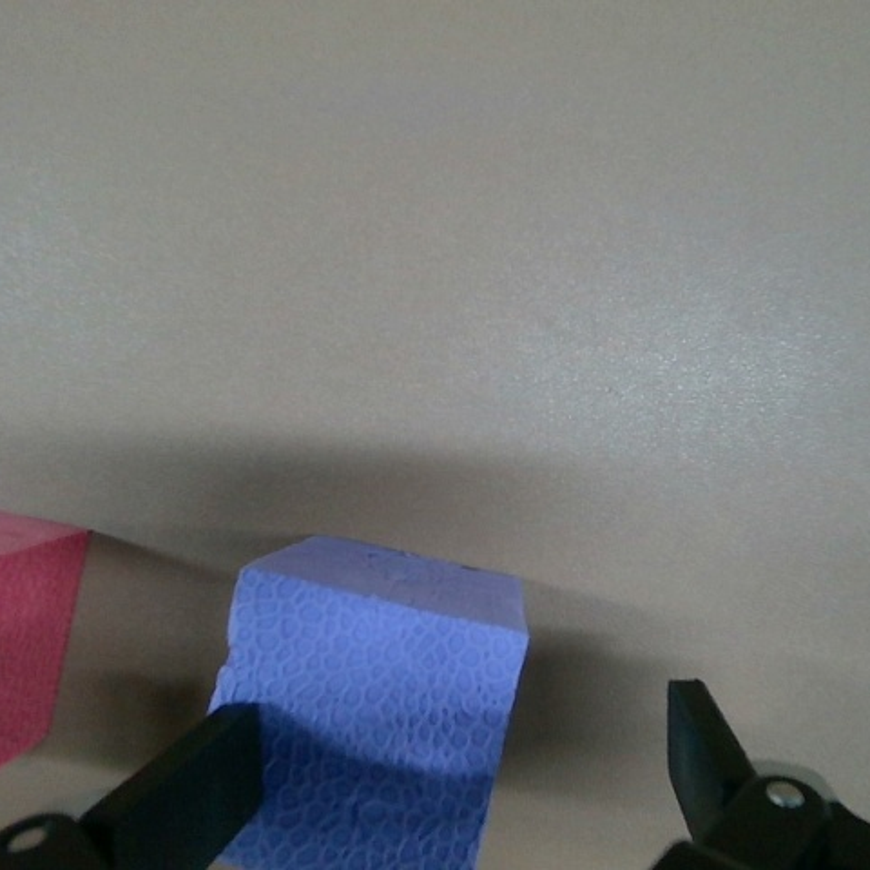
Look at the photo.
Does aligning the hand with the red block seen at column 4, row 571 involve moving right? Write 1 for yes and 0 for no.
0
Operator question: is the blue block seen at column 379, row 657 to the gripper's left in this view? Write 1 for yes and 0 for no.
1
